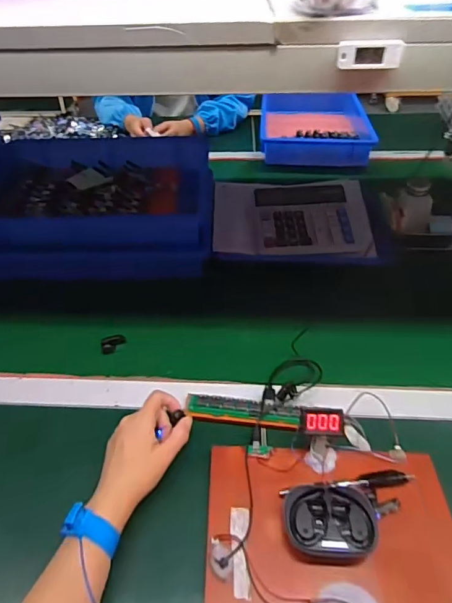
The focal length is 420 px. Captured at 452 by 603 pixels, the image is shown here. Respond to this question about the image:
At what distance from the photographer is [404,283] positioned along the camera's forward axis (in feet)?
3.23

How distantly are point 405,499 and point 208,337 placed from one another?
629mm

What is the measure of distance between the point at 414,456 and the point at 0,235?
2.381ft

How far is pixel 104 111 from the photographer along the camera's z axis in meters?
1.24

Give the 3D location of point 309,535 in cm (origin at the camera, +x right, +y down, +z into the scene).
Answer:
(7.7, 21.4, 45.2)

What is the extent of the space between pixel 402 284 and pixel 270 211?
0.39 m

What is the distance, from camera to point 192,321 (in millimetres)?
1041

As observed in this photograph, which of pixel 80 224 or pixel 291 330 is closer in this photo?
pixel 80 224

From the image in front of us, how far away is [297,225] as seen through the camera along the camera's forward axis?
0.79m

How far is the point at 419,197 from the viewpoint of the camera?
75.1 cm

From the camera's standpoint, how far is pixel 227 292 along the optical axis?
1.06m

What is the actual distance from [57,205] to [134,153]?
0.23 metres

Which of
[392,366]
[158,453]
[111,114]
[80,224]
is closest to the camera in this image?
[158,453]

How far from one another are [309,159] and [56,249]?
2.118 feet

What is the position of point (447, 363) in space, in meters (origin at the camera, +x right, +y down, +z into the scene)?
(0.477, 0.123, 0.966)

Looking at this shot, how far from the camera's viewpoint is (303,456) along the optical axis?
52.7 cm

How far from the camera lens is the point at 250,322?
1086 mm

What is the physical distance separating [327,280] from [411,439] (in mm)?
519

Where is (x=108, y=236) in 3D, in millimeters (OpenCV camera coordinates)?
(-237, -133, 815)

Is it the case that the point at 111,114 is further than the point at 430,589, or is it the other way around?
the point at 111,114

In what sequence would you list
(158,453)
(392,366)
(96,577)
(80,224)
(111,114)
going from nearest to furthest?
1. (96,577)
2. (158,453)
3. (80,224)
4. (392,366)
5. (111,114)

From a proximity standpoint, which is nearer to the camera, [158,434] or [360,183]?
[158,434]

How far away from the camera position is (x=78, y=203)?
2.512 feet
